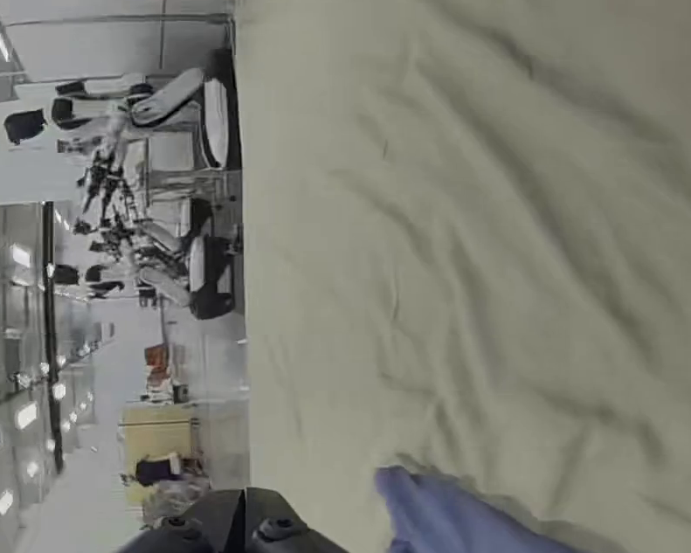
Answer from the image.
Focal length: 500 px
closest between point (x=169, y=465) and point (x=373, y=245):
point (x=373, y=245)
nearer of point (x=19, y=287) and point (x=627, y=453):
point (x=627, y=453)
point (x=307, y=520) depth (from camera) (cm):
70.3
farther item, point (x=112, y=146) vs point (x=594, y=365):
point (x=112, y=146)
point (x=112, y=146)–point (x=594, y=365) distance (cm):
260.3
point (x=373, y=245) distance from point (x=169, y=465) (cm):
784.7
